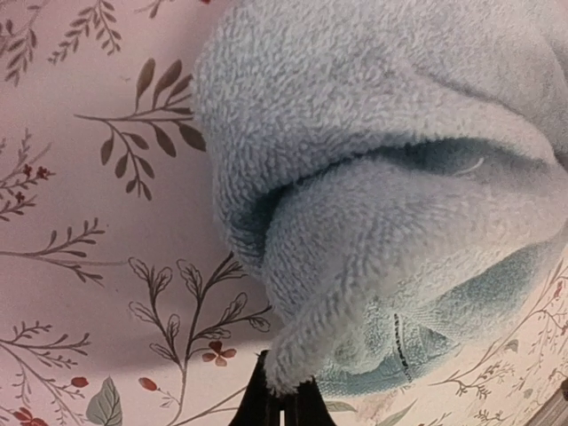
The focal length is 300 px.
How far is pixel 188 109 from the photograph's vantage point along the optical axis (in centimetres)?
9.3

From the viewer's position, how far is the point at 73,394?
3.57 inches

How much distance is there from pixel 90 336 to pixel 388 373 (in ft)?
0.42

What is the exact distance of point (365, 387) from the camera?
11.9 centimetres

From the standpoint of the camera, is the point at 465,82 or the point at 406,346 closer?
the point at 465,82

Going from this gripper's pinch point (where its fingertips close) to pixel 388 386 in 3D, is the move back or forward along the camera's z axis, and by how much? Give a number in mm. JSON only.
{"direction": "forward", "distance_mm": 31}

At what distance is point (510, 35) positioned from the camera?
8.0cm

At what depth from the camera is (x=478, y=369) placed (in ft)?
0.49

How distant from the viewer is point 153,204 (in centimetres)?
9.4

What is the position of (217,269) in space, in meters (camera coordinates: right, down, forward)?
(-0.022, 0.021, 0.102)

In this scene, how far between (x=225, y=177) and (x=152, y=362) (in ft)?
0.25

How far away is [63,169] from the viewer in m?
0.08

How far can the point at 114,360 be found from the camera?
95 millimetres

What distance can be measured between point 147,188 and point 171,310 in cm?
4.3

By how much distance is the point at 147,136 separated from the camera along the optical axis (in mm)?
91

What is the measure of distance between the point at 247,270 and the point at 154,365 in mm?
54

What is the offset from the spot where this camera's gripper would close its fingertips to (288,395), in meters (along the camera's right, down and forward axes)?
(0.002, -0.003, -0.025)

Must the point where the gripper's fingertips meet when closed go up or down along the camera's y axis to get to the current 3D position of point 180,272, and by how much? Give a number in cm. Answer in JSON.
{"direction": "up", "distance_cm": 3.0}

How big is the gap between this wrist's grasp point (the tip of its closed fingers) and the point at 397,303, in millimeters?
46

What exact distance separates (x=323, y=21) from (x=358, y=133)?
0.111ft

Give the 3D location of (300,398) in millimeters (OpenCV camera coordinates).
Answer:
(5, 47, 65)

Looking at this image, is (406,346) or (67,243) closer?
(67,243)

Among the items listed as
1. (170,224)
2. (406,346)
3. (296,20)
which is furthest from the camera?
(406,346)

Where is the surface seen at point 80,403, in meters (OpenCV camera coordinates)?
(-0.087, 0.084, 0.092)

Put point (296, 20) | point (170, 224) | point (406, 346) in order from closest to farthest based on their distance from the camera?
point (296, 20), point (170, 224), point (406, 346)

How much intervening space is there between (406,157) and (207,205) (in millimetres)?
65
